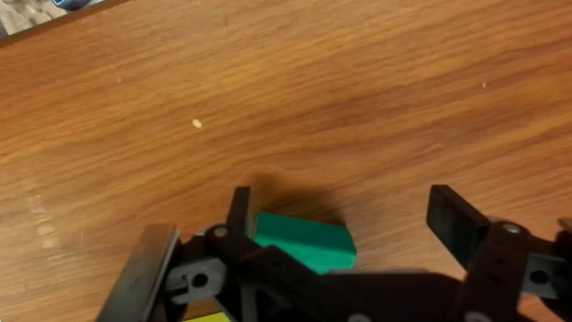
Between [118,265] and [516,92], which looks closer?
[516,92]

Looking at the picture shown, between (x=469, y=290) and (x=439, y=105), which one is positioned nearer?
(x=469, y=290)

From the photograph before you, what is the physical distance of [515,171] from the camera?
0.208m

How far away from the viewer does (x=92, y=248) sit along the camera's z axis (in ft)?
0.714

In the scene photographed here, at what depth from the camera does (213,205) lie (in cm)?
21.0

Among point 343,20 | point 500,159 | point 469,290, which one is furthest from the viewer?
point 500,159

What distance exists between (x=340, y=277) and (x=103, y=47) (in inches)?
6.79

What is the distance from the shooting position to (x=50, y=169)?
0.657 ft

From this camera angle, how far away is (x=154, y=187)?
20.5 centimetres

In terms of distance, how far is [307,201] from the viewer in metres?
0.211

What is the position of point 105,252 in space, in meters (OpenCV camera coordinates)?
(-0.120, 0.061, 0.219)

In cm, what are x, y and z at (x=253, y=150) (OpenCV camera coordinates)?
(-1.9, -0.6, 19.9)

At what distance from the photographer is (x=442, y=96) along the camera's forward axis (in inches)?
7.54

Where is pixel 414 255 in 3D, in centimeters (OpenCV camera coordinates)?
(8.9, 6.5, 22.5)

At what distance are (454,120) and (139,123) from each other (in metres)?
0.187

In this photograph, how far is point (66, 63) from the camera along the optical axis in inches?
7.14

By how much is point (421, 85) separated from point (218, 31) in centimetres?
11.9

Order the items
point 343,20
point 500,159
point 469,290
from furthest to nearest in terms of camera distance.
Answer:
point 500,159, point 343,20, point 469,290

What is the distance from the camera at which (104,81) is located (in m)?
0.185

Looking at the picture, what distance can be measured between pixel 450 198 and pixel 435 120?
7.0 centimetres

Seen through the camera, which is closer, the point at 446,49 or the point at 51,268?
the point at 446,49

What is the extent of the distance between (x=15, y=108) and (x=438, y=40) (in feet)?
0.796

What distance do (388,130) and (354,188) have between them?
0.137ft
